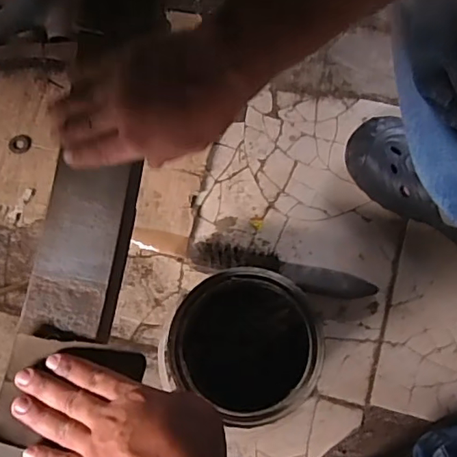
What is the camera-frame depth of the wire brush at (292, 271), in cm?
66.9
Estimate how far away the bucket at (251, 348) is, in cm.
58.3
